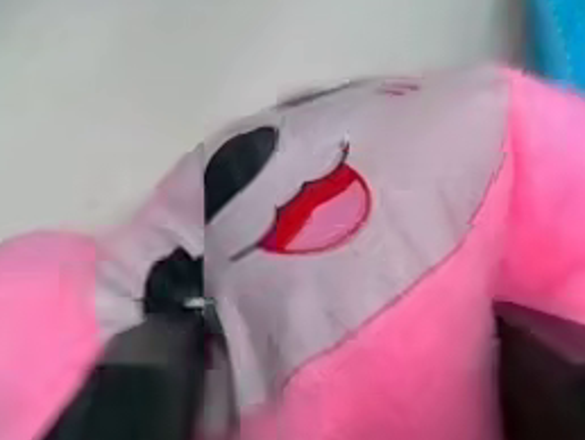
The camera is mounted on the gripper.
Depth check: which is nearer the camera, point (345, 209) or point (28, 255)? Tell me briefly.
It's point (345, 209).
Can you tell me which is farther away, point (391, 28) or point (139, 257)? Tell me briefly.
Looks like point (391, 28).
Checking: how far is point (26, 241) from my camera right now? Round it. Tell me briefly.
That's 13 cm.
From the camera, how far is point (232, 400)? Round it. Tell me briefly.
It's roughly 8 cm from the lens.
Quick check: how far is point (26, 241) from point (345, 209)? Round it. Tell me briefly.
About 6 cm apart.
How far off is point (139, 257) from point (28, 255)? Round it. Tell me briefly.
roughly 2 cm
